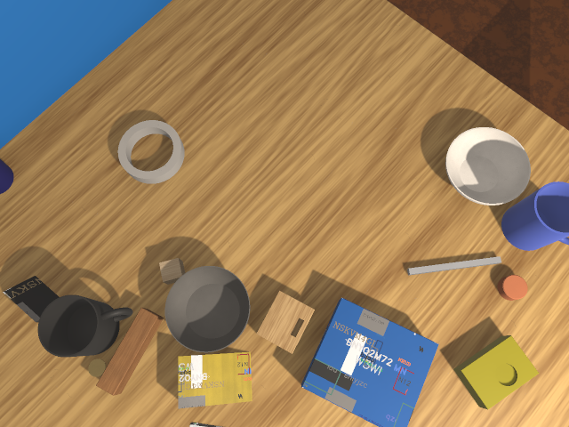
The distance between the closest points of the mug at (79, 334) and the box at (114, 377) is 0.006 metres.
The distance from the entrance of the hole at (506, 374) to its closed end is 0.005 metres.
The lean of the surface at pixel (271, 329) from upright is 90 degrees.
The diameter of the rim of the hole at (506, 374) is 0.029 metres.
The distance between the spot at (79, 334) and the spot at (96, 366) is 0.054 metres.
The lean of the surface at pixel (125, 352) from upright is 90 degrees.
